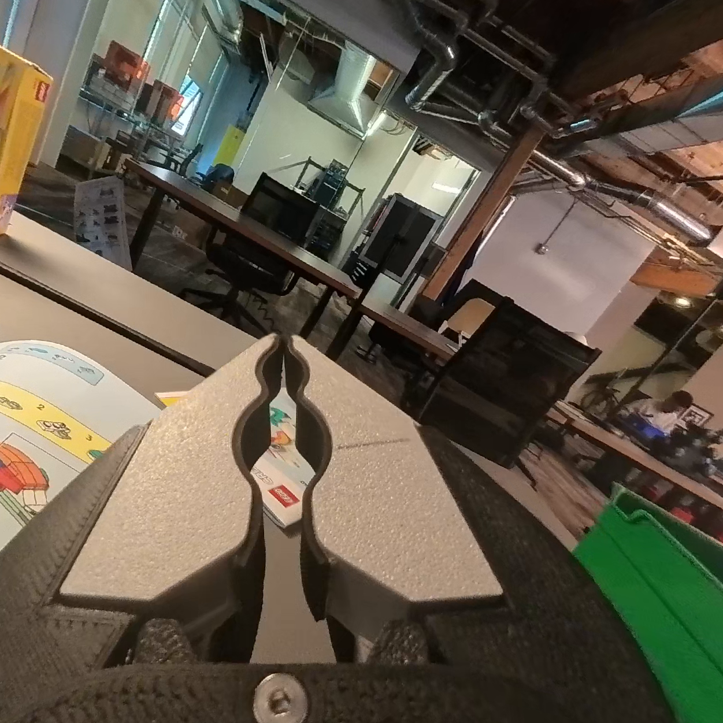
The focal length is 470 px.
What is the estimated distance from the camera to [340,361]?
4129 mm

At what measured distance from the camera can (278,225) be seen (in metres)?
3.11

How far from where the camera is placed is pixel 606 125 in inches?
173.07

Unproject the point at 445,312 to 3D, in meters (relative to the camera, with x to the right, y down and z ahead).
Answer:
(0.413, -0.256, 2.626)

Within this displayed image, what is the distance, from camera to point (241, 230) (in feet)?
6.78

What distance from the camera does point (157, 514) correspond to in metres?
0.07

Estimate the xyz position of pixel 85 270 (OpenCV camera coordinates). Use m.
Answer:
(-0.270, -0.089, 0.415)

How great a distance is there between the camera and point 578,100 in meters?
4.75

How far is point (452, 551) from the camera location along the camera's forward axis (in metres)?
0.07

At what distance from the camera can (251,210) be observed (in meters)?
3.06

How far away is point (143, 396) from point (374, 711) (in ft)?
0.90

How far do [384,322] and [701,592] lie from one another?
80.99 inches

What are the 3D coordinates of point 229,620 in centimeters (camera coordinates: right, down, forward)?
(-5.4, 10.3, 17.4)

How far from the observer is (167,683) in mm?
47
